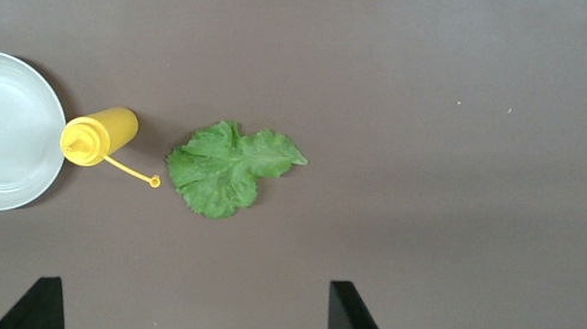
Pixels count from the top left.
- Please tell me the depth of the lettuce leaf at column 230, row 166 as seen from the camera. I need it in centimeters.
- 55.9 centimeters
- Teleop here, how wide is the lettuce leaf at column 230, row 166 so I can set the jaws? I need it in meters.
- 0.141 meters
